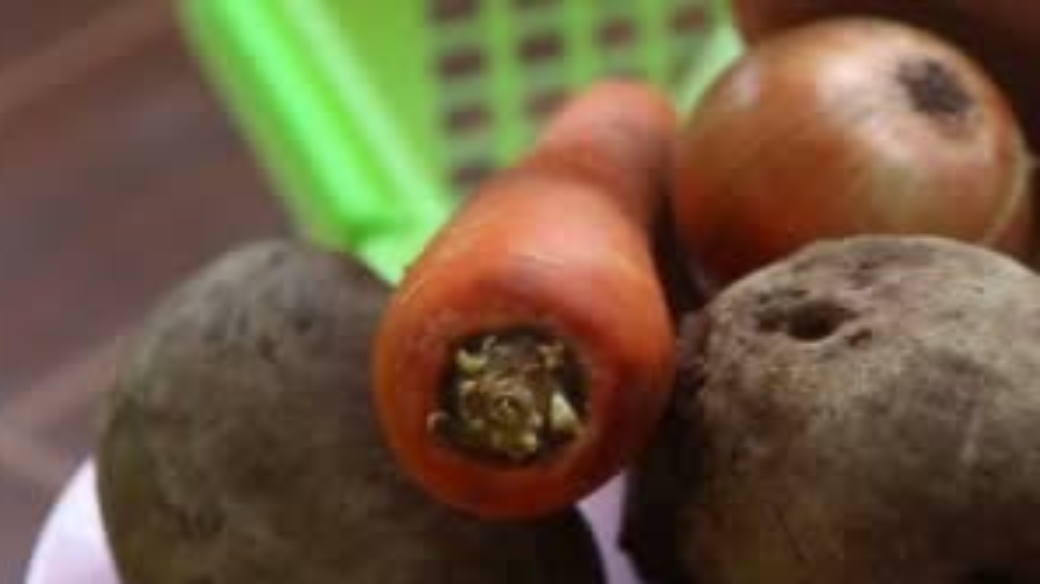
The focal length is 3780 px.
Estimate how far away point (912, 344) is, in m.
0.603
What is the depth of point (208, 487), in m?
0.625
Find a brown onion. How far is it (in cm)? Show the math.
Position in the image: (849, 148)
Edges: (674, 162), (1024, 134)
Apparent span = sqrt((1024 - 674)^2 + (162 - 134)^2) = 351 px
Real span: about 6.2 cm
Distance = focal length * real span / apparent span = 3780 * 6.2 / 351 = 66.8 cm
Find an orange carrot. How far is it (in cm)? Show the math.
Position in the image: (537, 319)
Edges: (463, 508), (635, 85)
Apparent span = sqrt((635 - 463)^2 + (508 - 85)^2) = 457 px
Real span: about 7.4 cm
Distance = focal length * real span / apparent span = 3780 * 7.4 / 457 = 61.2 cm
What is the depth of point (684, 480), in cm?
62.1
